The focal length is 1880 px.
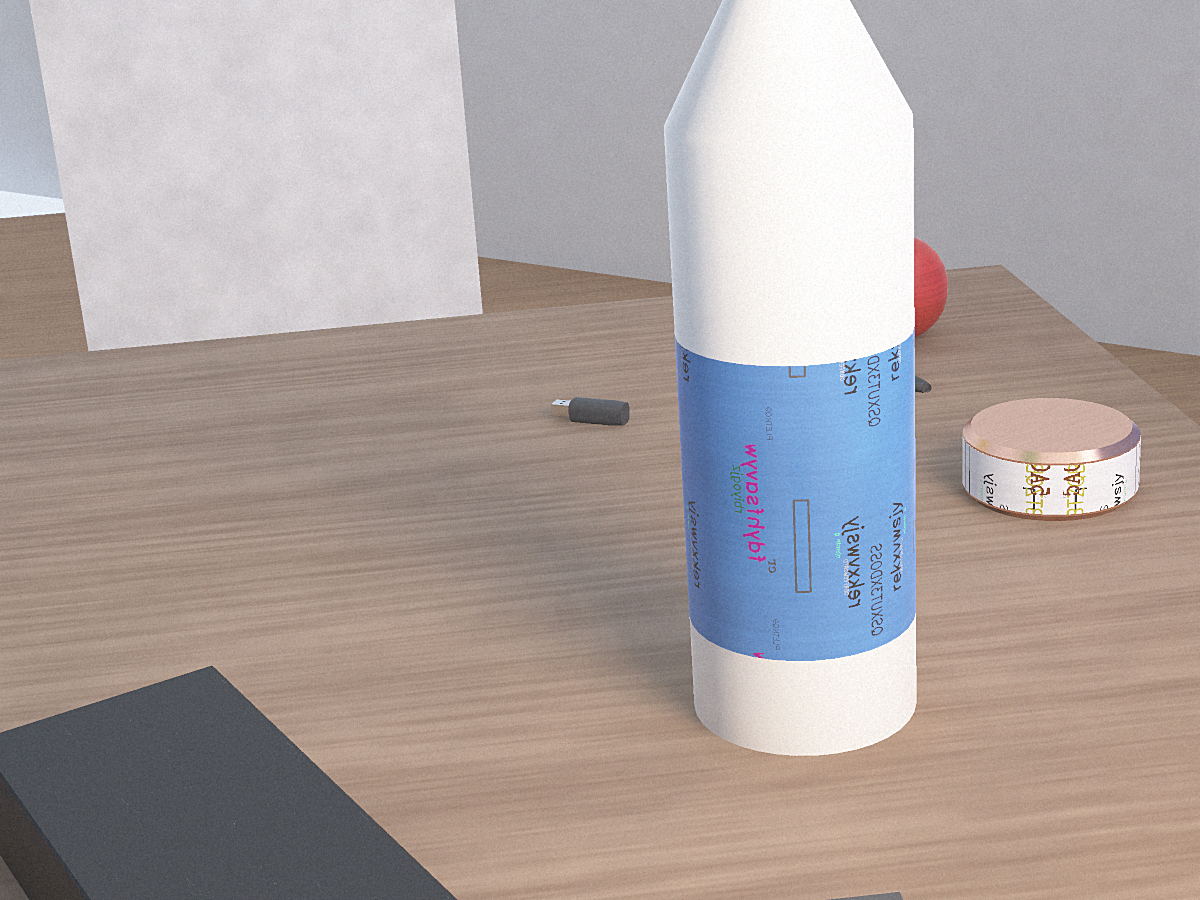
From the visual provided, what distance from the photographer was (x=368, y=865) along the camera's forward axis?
575mm

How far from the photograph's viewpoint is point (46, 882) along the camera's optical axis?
2.025ft

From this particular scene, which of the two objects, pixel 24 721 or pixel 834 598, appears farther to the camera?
pixel 24 721

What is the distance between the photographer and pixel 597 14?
4.172 metres

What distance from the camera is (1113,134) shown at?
139.59 inches

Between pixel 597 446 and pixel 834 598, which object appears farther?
pixel 597 446

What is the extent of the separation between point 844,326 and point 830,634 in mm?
118

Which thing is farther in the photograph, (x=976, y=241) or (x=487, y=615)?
(x=976, y=241)

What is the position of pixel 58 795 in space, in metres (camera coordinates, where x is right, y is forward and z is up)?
(-0.180, 0.626, -0.115)

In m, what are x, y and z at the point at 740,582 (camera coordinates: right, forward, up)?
(0.052, 0.694, -0.049)

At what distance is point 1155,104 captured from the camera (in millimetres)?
3478

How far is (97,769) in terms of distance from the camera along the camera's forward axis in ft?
2.102

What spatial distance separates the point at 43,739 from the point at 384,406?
0.479 metres

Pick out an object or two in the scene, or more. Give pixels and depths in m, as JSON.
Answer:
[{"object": "can", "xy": [1051, 459], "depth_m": 0.886}]

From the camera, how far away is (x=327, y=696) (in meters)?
0.780

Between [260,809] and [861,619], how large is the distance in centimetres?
23.0

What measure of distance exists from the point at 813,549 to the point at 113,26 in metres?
1.730

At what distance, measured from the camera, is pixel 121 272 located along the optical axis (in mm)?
2298
